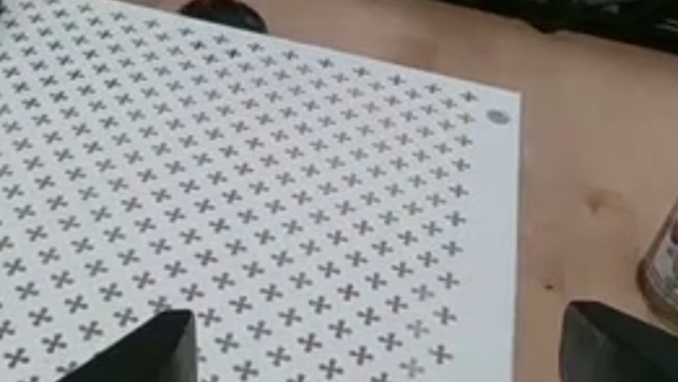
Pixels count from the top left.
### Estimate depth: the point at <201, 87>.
Around 346 mm

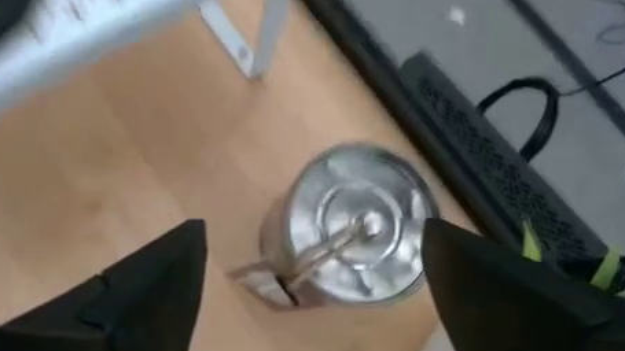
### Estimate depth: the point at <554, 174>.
Around 1360 mm

